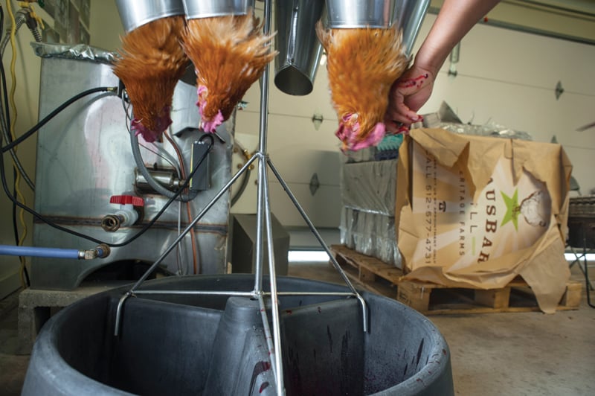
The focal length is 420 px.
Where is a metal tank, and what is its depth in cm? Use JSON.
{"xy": [113, 172], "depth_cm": 133.3}
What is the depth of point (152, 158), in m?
1.341
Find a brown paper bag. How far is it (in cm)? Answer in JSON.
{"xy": [483, 212], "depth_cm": 193.2}
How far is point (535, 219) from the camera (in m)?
2.023
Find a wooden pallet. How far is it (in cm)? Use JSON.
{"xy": [442, 294], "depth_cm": 220.2}
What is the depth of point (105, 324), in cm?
89.8
